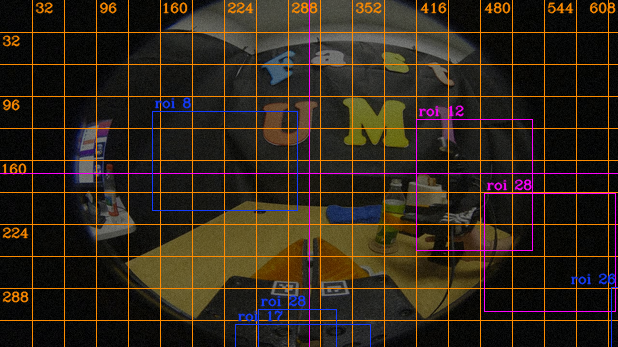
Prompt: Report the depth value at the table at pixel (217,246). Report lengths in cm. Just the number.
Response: 32.0

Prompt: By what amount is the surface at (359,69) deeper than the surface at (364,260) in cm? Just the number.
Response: 41.8

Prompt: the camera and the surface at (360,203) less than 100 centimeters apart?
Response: yep

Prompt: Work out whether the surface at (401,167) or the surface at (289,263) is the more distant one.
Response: surface at (401,167)

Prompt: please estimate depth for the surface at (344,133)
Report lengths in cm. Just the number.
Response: 75.3

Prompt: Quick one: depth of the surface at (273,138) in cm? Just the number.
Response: 82.8

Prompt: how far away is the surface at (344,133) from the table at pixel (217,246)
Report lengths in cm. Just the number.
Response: 76.3

